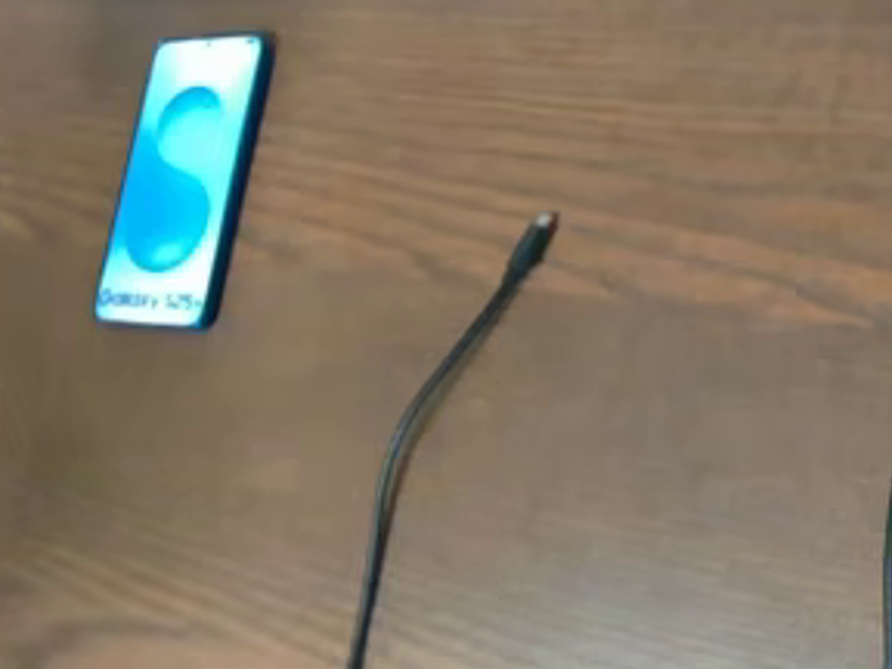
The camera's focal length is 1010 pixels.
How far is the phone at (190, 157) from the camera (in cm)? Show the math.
True size ≈ 15.3 cm
Opposite edges: (152, 322), (219, 35)
Size in pixels = √((219 - 152)² + (322 - 35)²) = 295 px
Depth = focal length · true size / size in pixels = 1010 · 15.3 / 295 = 52.4 cm
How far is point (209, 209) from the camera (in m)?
0.497
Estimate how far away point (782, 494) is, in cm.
38.6
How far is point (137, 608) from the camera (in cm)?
47.8
